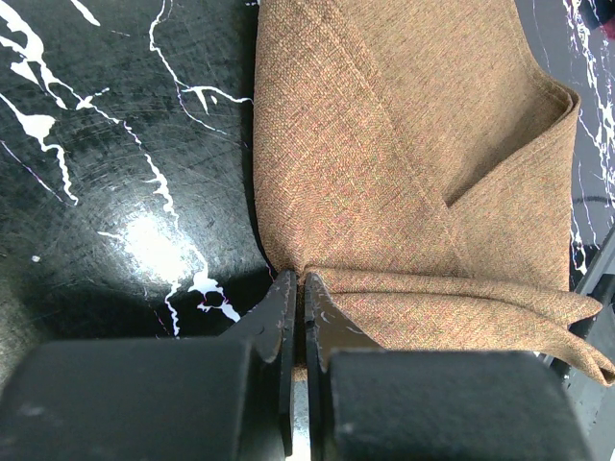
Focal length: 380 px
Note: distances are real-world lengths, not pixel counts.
The distance separating the point at x=55, y=170 and the point at x=282, y=150 is roughly 0.07m.
The range from the camera to the point at x=565, y=109 is 0.26m.
The image puts the point at x=282, y=150 at a depth of 0.14m.
The depth of the point at x=481, y=35 is 0.23m.
From the point at x=113, y=230 to the point at x=41, y=136 it is 0.03m.
The point at x=113, y=230 and the point at x=550, y=79 differ in depth, and the closer of them is the point at x=113, y=230.
